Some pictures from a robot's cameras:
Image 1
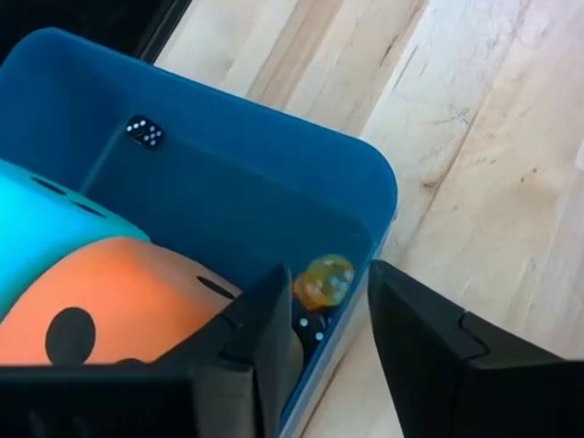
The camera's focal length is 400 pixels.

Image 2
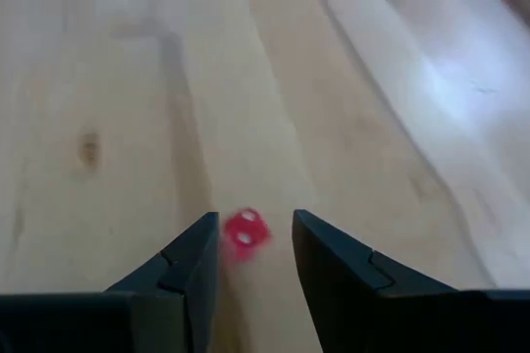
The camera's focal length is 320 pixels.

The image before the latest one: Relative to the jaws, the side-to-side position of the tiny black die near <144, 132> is 10 cm left.
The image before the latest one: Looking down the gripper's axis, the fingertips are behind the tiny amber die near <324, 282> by 5 cm.
